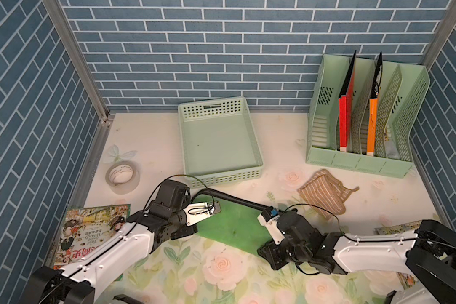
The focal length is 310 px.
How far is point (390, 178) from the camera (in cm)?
105.0
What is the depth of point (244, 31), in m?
1.003
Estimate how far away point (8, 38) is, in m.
0.757
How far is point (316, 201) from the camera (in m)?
0.965
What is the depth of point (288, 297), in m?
0.810
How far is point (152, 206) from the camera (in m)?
0.690
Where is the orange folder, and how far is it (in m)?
(374, 99), 0.847 m
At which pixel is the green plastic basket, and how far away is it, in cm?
(219, 145), 112.7 cm
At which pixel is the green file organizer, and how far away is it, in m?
(369, 109), 0.867 m
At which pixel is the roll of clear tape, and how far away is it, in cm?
(123, 177), 103.0 cm
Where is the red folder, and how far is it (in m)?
(345, 105), 0.888 m
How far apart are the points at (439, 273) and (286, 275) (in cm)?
45.7
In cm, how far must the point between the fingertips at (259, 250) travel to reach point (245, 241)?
4.7
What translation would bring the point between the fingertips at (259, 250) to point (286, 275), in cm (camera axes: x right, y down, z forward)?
7.1, 5.5, -3.5
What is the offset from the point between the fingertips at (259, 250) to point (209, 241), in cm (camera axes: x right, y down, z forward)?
-14.4, -2.0, 2.1
